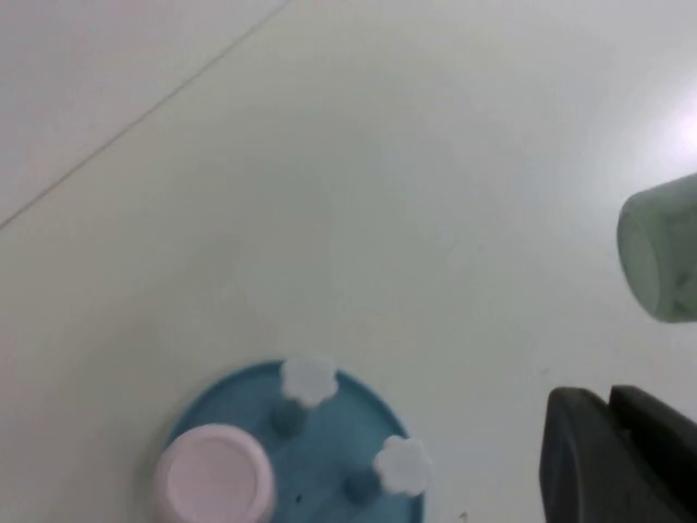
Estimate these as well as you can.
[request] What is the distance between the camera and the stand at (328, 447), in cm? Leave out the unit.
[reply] 49.9
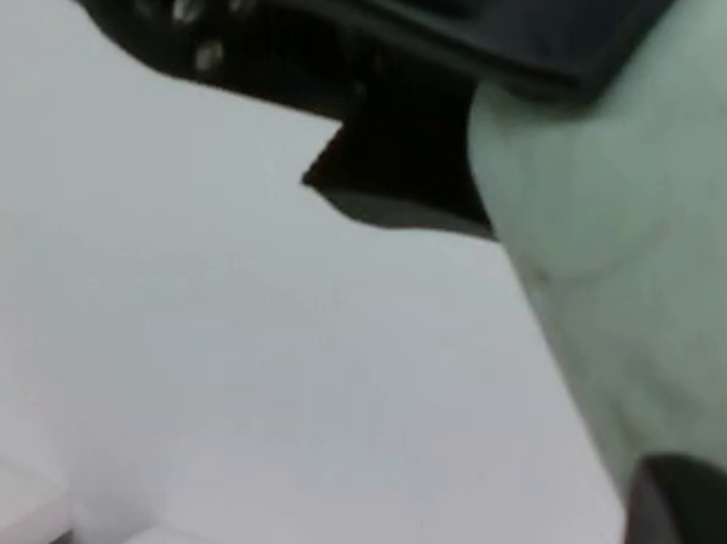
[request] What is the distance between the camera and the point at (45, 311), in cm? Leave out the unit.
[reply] 85.4
